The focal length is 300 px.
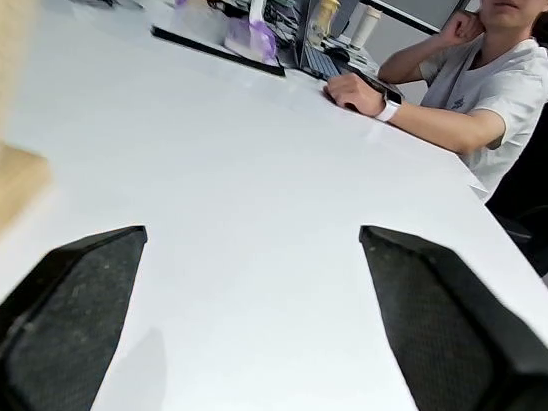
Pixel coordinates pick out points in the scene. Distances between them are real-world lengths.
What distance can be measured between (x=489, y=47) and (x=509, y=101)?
0.247 meters

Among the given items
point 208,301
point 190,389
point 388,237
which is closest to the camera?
point 388,237

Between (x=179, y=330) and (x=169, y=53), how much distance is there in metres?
0.497

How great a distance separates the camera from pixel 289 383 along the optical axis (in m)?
0.172

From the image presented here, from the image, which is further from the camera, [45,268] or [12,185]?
[12,185]

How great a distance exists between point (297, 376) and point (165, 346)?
3.09 inches

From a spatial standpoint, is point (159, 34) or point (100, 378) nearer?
point (100, 378)

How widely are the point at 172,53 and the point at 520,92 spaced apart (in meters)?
0.775

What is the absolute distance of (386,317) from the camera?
85 mm

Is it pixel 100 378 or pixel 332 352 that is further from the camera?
pixel 332 352

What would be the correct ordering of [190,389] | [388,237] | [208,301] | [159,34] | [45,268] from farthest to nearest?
[159,34] → [208,301] → [190,389] → [388,237] → [45,268]

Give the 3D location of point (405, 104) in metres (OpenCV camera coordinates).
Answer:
(0.296, -0.227, 0.703)

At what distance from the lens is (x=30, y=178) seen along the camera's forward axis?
7.50 inches

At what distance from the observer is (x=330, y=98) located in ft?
2.262

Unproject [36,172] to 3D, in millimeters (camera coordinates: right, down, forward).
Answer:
(-156, -22, 196)

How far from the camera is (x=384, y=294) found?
0.087 m

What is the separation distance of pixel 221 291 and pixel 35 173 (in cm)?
14.4

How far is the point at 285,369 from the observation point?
0.178 metres

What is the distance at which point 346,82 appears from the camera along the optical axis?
661mm

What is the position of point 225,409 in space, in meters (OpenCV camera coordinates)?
(-0.024, 0.103, 0.150)

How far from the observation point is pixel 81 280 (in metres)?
0.066

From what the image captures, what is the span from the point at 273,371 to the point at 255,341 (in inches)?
0.78

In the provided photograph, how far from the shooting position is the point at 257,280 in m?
0.220
